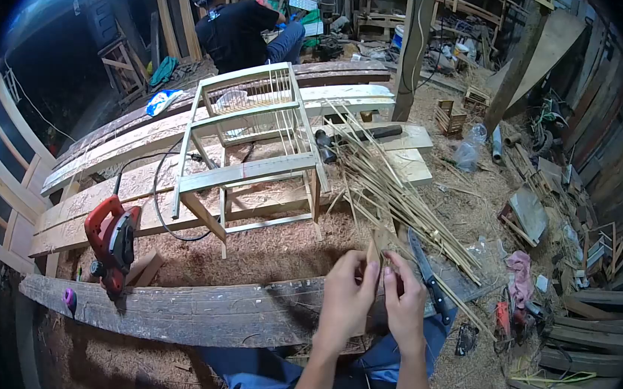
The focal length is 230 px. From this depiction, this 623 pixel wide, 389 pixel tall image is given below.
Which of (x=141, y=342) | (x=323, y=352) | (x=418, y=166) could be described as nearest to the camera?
(x=323, y=352)

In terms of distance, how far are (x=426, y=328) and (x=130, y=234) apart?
0.763 meters

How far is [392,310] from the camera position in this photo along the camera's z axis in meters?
0.291

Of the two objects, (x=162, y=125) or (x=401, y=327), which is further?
(x=162, y=125)

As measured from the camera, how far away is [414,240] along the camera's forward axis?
452 mm

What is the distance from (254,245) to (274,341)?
55.8 centimetres

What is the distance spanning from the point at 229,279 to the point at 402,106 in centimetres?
128.8

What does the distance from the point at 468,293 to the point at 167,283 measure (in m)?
1.031

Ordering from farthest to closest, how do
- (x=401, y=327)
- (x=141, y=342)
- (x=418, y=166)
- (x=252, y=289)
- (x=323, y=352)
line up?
(x=141, y=342) > (x=418, y=166) > (x=252, y=289) > (x=401, y=327) > (x=323, y=352)

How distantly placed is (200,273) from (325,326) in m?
0.715

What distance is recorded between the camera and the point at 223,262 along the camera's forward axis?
32.53 inches

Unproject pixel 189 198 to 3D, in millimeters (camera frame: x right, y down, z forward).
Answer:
(-193, 4, 328)

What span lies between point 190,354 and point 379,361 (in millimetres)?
833

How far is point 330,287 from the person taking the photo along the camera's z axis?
0.307m

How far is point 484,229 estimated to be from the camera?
1.046 metres

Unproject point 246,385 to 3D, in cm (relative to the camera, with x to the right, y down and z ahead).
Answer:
(-14.2, 40.6, 35.0)

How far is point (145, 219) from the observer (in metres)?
0.524

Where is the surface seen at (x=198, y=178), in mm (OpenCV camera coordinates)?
(-163, -24, 302)

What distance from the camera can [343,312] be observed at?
0.270 meters

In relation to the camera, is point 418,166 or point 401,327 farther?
point 418,166

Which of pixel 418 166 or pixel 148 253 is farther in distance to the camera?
pixel 148 253

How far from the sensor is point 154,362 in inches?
26.61

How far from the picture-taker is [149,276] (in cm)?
78.0
